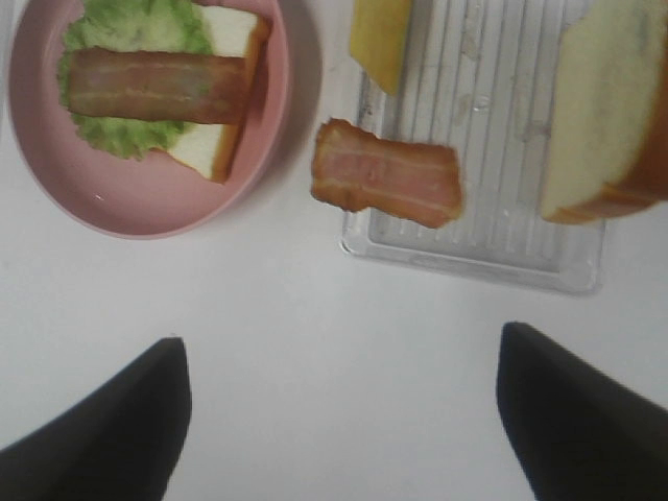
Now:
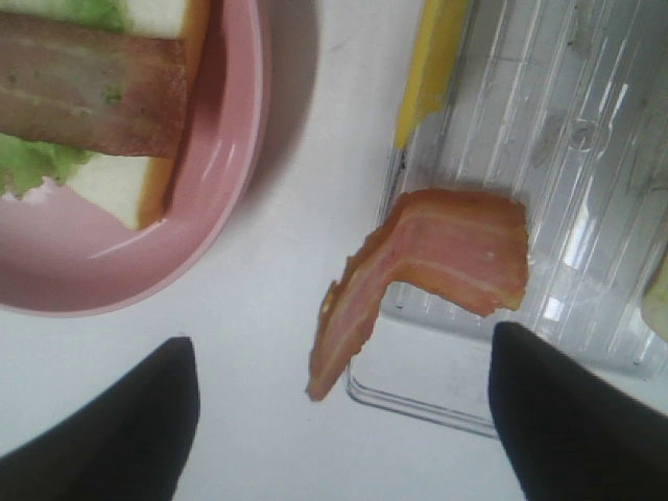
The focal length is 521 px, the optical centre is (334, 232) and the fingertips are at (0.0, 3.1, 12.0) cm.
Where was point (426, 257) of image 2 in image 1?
[395, 191]
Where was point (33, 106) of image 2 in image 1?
[157, 100]
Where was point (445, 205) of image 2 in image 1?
[403, 152]
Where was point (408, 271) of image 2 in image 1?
[385, 201]
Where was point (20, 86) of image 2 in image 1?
[150, 90]
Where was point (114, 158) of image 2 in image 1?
[200, 129]
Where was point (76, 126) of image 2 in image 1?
[181, 108]
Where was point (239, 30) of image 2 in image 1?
[276, 58]
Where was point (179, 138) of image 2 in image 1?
[240, 116]
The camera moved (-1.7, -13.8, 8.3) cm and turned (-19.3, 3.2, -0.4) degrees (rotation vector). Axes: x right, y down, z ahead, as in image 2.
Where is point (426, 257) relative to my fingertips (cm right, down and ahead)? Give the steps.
In image 1: (395, 191)
Lens distortion: small
Corrected for the turn = (395, 191) rotated by (19.3, -3.2, 0.4) degrees = (370, 3)
Disparity in y = 3 - 257 = -254 px
Pixels from centre = 3 - 232 = -229 px
Depth = (focal length * move down - pixels from centre * move ahead) / disparity = (521 * (-13.8) - (-229) * 8.3) / (-254) = (-7189.8 - (-1900.7)) / (-254) = -5289.1 / (-254) = 20.8 cm
Right of the camera = (x - centre x) * depth / focal length = (426 - 334) * 20.8 / 521 = 3.7 cm
Down from the camera = (y - centre y) * depth / focal length = (257 - 232) * 20.8 / 521 = 1.0 cm
From the fingertips = (right, down, depth) - fingertips = (3.7, 1.0, 20.8) - (0.0, 3.1, 12.0) = (3.7, -2.1, 8.8) cm
Would closing now pinch that exact spot? no
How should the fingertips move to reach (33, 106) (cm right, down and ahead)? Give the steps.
In image 1: (157, 100)
Lens distortion: small
Corrected for the turn = (157, 100) rotated by (19.3, -3.2, 0.4) degrees = (93, -121)
Disparity in y = -121 - 106 = -227 px
Pixels from centre = -121 - 232 = -353 px
Depth = (focal length * move down - pixels from centre * move ahead) / disparity = (521 * (-13.8) - (-353) * 8.3) / (-227) = (-7189.8 - (-2929.9)) / (-227) = -4259.9 / (-227) = 18.8 cm
Right of the camera ≈ -10.7 cm
Down from the camera ≈ -4.5 cm
From the fingertips = (right, down, depth) - fingertips = (-10.7, -4.5, 18.8) - (0.0, 3.1, 12.0) = (-10.7, -7.6, 6.8) cm
Would closing now pinch that exact spot? no
